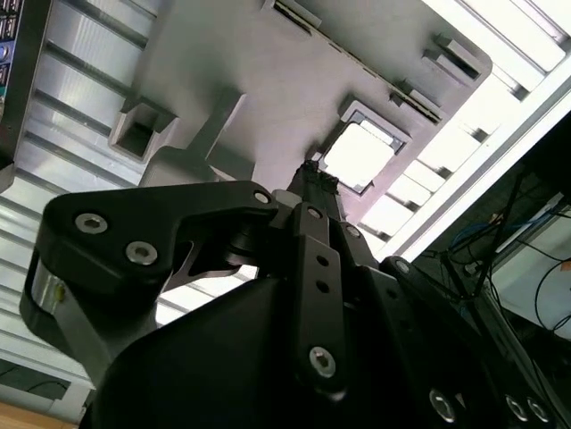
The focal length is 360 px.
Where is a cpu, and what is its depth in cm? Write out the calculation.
Pixel: (357, 155)
Edges: (336, 141), (378, 173)
Apparent size = sqrt((378 - 336)**2 + (173 - 141)**2) = 53 px
Actual size ~ 4.3 cm
Depth = focal length * actual size / apparent size = 360 * 4.3 / 53 = 29.2 cm
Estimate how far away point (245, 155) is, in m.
0.292
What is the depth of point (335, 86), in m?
0.260
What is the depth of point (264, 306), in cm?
8.0
